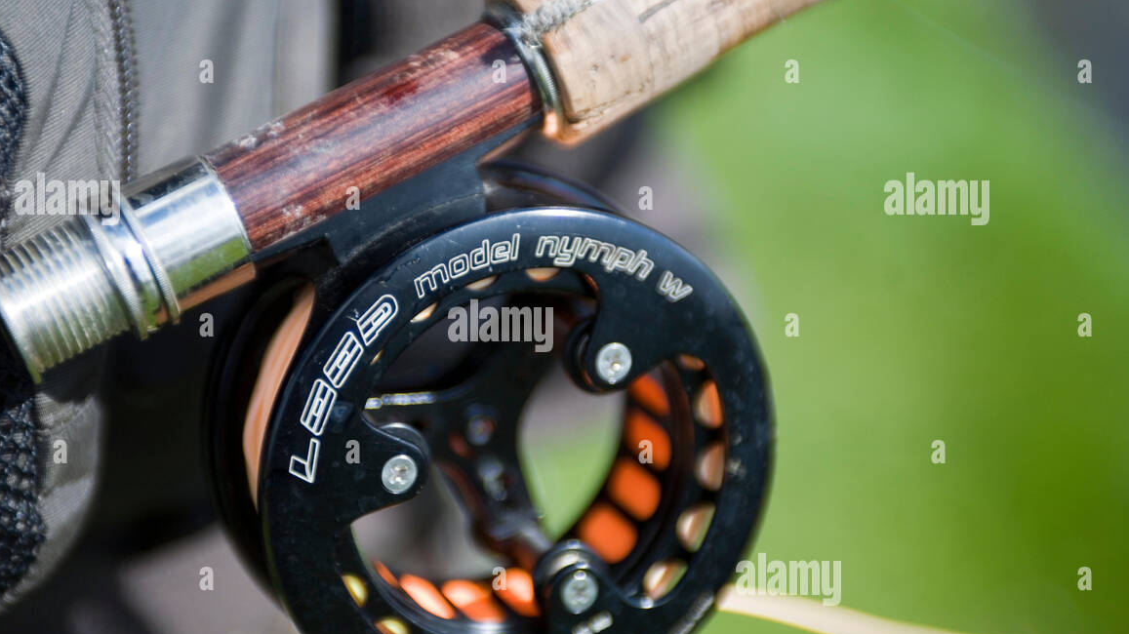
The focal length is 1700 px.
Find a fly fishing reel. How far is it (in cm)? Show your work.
Location: (446, 445)
Edges: (229, 525), (762, 380)
Apparent size = √((762 − 229)² + (525 − 380)²) = 552 px
Physical size ≈ 9.3 cm
Distance from the camera = focal length × physical size / apparent size = 1700 × 9.3 / 552 = 28.6 cm
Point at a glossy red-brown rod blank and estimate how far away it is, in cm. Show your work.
Location: (377, 132)
Edges: (234, 200), (521, 62)
Apparent size = √((521 − 234)² + (200 − 62)²) = 318 px
Physical size ≈ 4.9 cm
Distance from the camera = focal length × physical size / apparent size = 1700 × 4.9 / 318 = 26.2 cm
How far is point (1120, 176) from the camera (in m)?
0.365
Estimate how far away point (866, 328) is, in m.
0.359
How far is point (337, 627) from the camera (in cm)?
27.2
